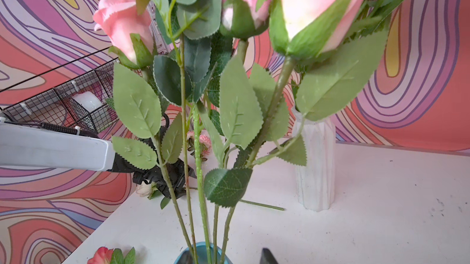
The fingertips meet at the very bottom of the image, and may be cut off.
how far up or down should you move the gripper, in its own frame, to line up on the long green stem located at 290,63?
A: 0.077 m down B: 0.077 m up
B: 0.077 m up

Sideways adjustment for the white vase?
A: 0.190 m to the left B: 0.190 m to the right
B: 0.190 m to the right

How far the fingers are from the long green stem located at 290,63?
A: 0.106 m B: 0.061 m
A: 0.106 m

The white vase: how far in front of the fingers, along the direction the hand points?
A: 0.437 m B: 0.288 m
B: 0.288 m

